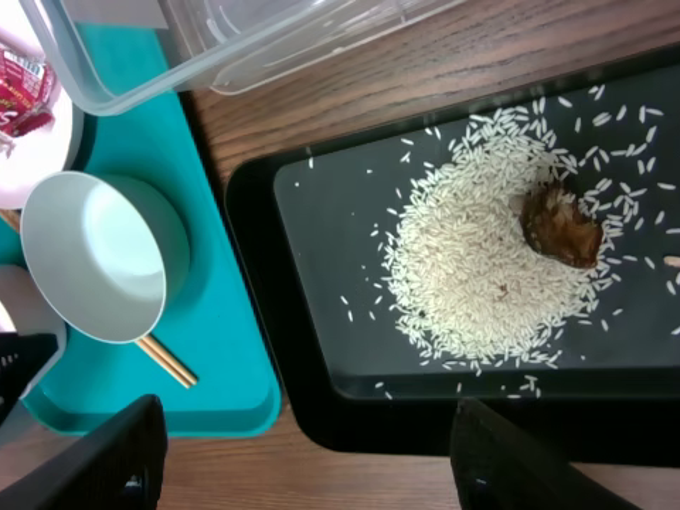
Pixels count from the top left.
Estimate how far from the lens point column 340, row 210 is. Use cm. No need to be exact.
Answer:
27 cm
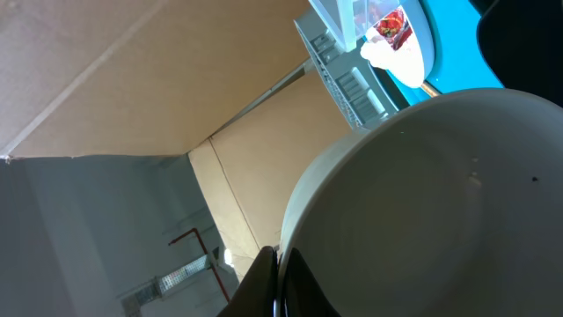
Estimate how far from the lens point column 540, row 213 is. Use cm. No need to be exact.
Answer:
11 cm
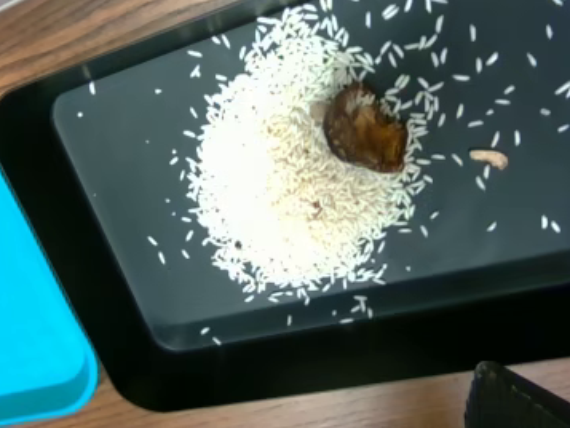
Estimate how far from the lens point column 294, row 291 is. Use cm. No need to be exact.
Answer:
29 cm
